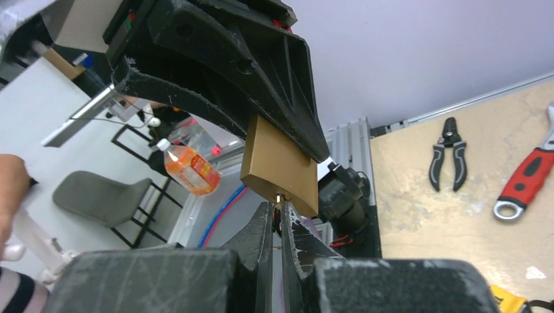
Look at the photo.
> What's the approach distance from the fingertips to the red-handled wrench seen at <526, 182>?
16.7 cm
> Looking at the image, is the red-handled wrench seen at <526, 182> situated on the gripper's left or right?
right
